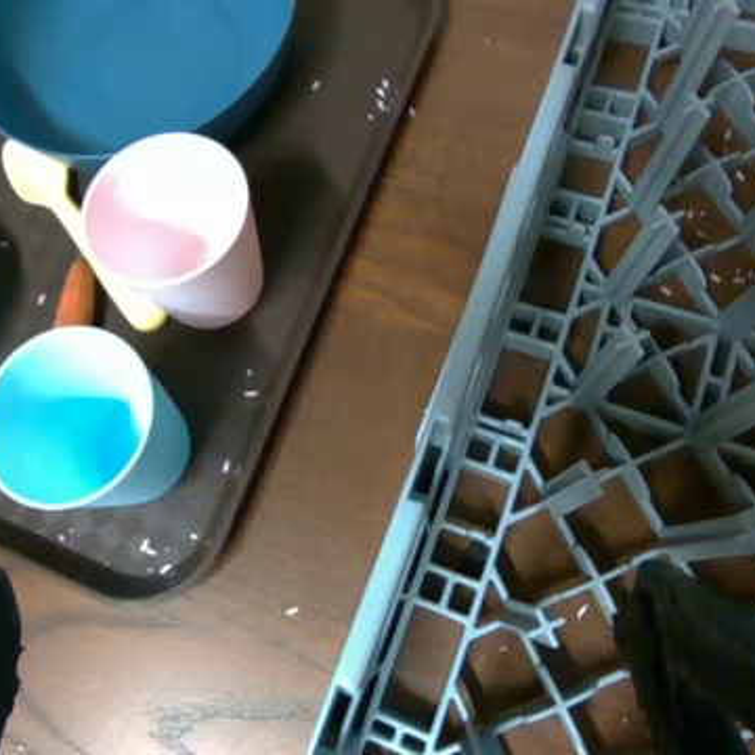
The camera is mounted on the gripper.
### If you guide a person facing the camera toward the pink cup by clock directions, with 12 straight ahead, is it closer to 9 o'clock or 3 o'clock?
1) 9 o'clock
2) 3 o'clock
2)

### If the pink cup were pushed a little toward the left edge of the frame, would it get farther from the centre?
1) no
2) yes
2)

